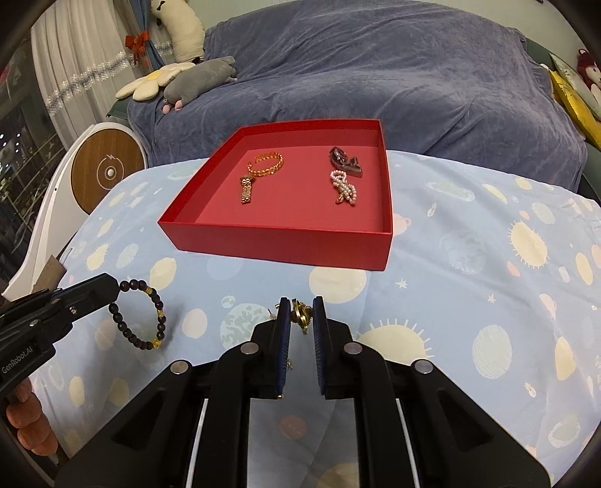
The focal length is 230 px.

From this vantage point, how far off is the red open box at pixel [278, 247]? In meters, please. 0.206 metres from the camera.
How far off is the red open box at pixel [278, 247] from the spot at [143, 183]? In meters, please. My estimate is 0.429 metres.
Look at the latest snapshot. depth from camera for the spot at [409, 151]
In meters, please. Close to 0.665 metres.
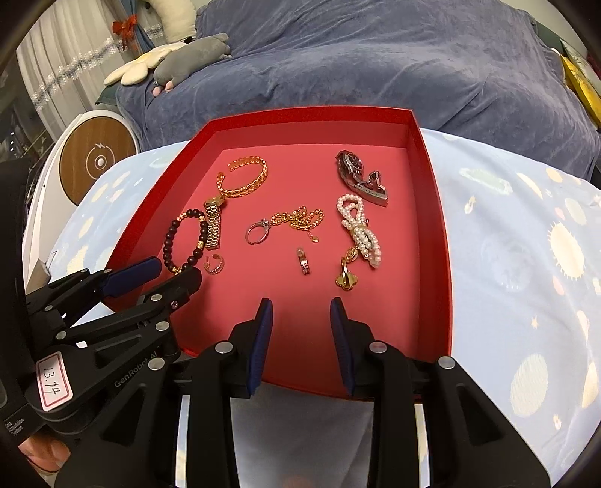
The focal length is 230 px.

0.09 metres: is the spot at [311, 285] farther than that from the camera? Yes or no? Yes
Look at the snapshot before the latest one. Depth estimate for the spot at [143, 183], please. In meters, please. About 0.427 metres.
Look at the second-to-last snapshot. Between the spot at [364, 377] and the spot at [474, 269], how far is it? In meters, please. About 0.188 metres, straight-line.
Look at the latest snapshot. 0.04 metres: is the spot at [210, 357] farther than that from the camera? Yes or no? Yes
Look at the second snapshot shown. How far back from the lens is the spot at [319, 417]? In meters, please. Close to 0.109 metres.
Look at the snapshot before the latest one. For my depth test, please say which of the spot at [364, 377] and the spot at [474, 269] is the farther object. The spot at [474, 269] lies farther out.
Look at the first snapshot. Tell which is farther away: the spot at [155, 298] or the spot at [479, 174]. Probably the spot at [479, 174].
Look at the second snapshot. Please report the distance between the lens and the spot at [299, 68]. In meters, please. It's about 0.582 metres away.
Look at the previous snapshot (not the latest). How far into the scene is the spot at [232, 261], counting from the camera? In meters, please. It's roughly 0.235 metres from the lens.
